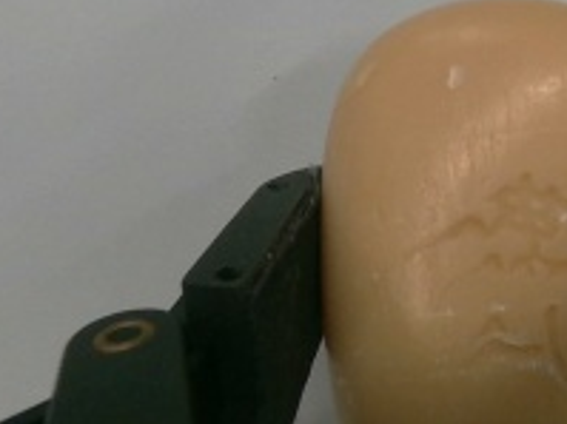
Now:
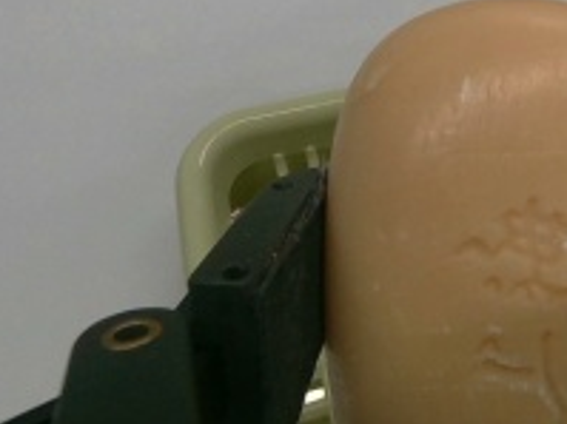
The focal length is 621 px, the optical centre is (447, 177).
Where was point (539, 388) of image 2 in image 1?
moved
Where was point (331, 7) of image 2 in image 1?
out of view
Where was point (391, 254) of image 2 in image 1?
moved
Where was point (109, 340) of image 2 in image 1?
on the gripper
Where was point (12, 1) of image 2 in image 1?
out of view
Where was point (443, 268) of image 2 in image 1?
moved
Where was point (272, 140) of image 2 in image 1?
out of view
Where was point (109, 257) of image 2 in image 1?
out of view
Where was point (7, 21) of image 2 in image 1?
out of view
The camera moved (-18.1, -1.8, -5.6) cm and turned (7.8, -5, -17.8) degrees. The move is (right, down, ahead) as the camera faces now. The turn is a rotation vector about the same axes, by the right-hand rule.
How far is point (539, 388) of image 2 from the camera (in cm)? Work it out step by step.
In image 1: it moved, so can't triangulate
Depth ≈ 7.4 cm
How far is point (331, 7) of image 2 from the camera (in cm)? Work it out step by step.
In image 1: out of view, so can't triangulate
Depth ≈ 21.7 cm
